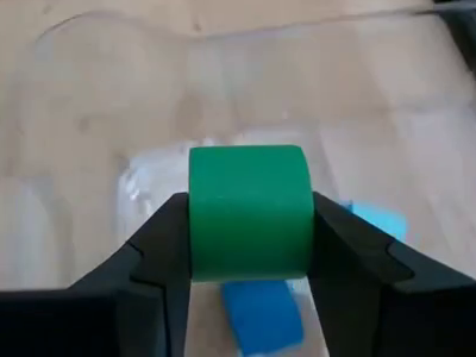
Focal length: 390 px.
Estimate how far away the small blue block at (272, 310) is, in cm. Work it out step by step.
True size ~ 3.1 cm
Edges: (231, 323), (296, 303)
Size in pixels = sqrt((296 - 231)**2 + (323 - 303)**2) = 68 px
Distance from the camera = focal length * true size / size in pixels = 390 * 3.1 / 68 = 17.8 cm
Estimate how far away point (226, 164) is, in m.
0.098
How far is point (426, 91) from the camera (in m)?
0.245
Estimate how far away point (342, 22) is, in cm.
26.3
